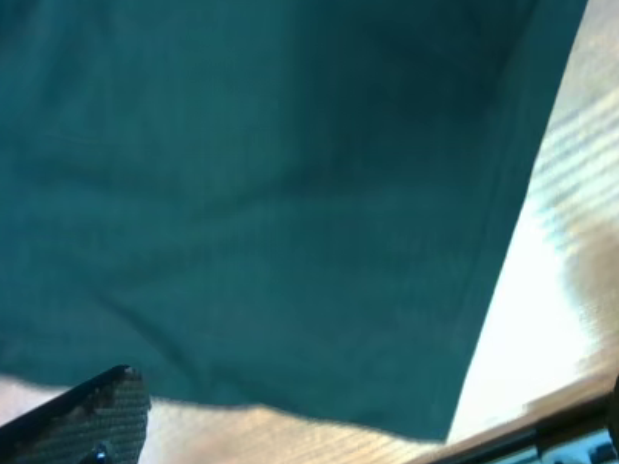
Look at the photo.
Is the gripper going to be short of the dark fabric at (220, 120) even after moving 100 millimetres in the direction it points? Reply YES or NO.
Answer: YES
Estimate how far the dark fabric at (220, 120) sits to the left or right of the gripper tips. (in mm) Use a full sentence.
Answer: The lateral offset of the dark fabric at (220, 120) from the gripper fingertips is 80 millimetres to the left.
